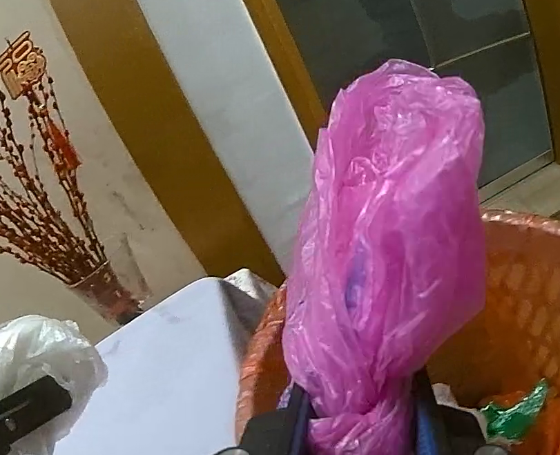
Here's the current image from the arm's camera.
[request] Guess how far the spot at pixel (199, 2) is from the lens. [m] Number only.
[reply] 0.800
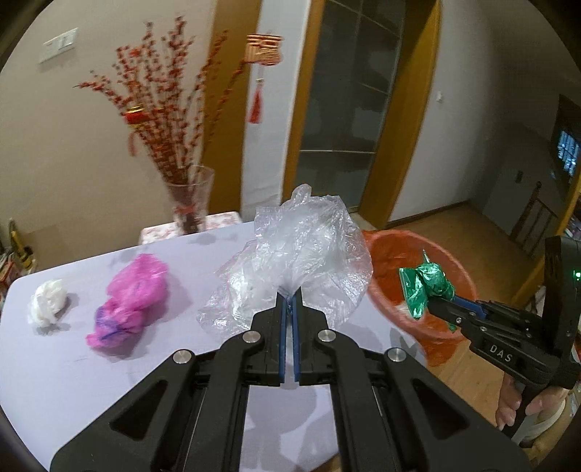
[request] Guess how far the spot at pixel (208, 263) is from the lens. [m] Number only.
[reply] 0.336
